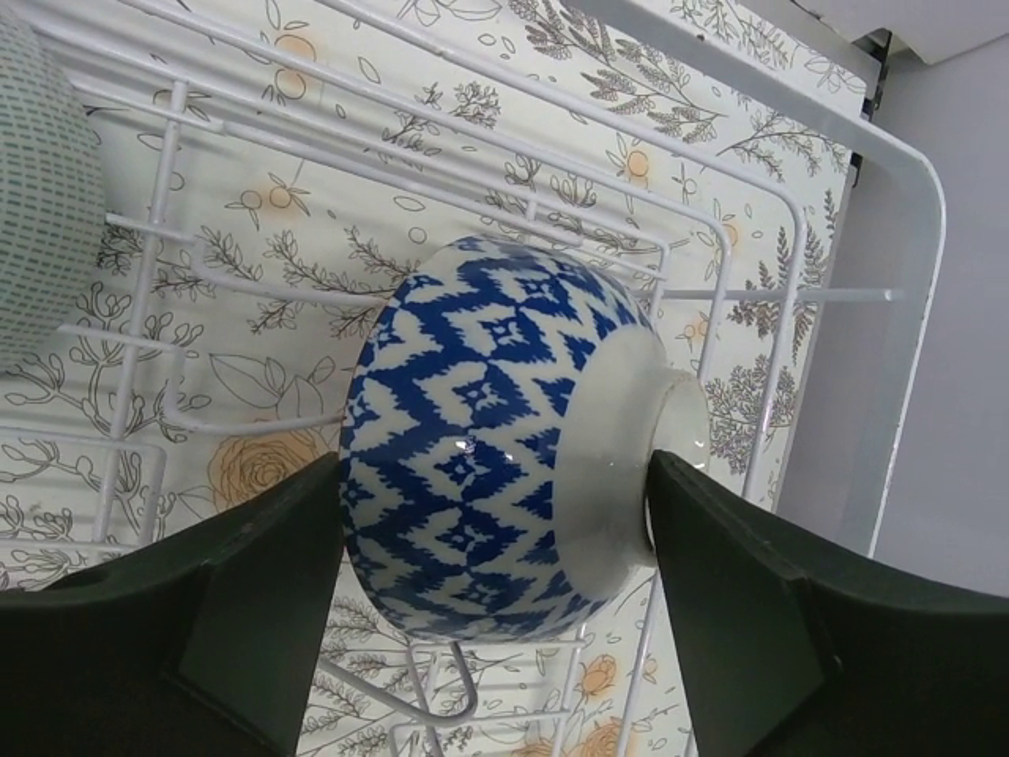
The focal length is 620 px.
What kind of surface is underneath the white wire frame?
A white surface with a floral print

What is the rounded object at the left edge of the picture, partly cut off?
A pale dish with small green dashes

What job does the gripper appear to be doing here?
It seems to be placing a piece of crockery in a dish rack or taking it out.

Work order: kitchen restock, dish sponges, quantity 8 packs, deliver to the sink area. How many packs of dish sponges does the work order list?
The work order lists 8 packs of dish sponges.

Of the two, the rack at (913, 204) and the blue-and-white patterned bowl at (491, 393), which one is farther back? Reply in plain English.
The rack lies farther out.

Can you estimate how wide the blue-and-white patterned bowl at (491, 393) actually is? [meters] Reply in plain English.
The blue-and-white patterned bowl at (491, 393): about 0.071m.

